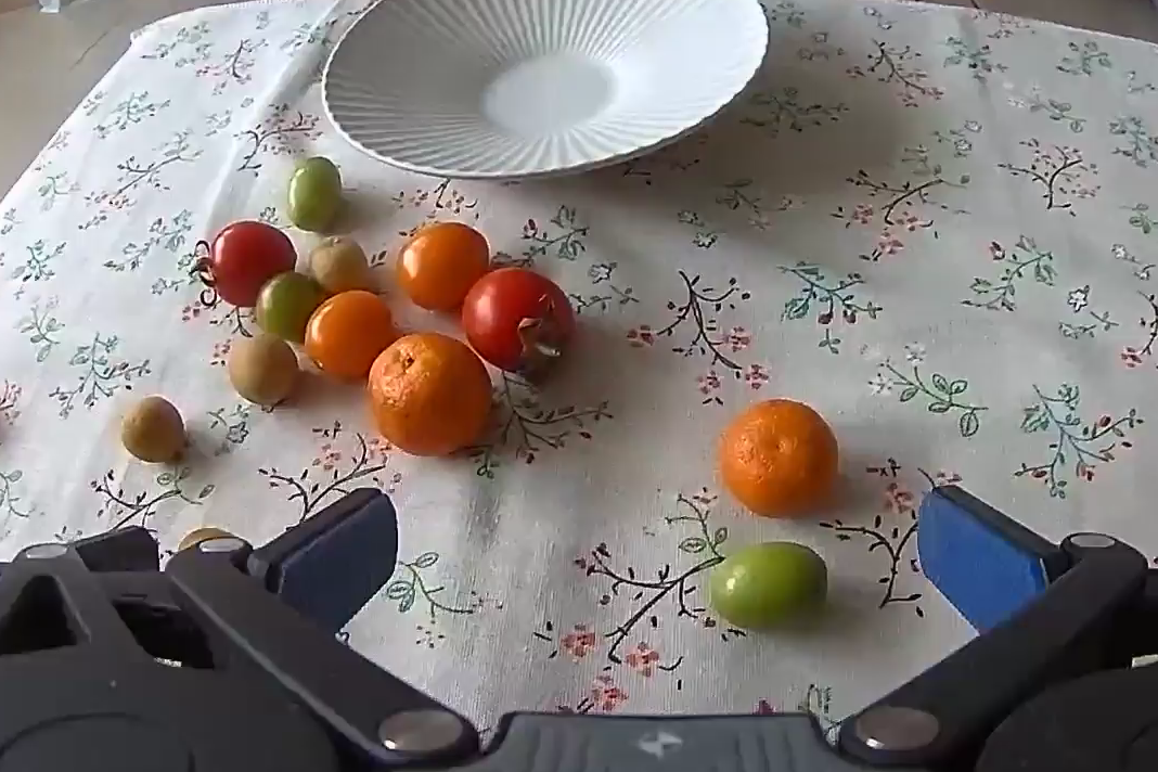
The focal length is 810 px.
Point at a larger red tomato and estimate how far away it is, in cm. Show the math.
Pixel: (515, 316)
Edge pixels: (470, 292), (565, 348)
Size in the image = sqrt((565 - 470)**2 + (348 - 292)**2) = 110 px
Actual size ~ 3.8 cm
Distance from the camera = focal length * actual size / size in the image = 810 * 3.8 / 110 = 28.0 cm
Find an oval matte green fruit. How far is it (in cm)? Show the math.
Pixel: (769, 584)
Edge pixels: (709, 595), (827, 574)
Size in the image = sqrt((827 - 709)**2 + (595 - 574)**2) = 120 px
Actual size ~ 3.5 cm
Distance from the camera = focal length * actual size / size in the image = 810 * 3.5 / 120 = 23.6 cm
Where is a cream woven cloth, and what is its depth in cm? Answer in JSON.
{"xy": [1028, 257], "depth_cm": 31.8}
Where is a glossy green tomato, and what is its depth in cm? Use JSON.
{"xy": [317, 193], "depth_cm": 32.8}
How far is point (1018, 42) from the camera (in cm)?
43.5
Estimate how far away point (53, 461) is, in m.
0.261
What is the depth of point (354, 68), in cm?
36.0
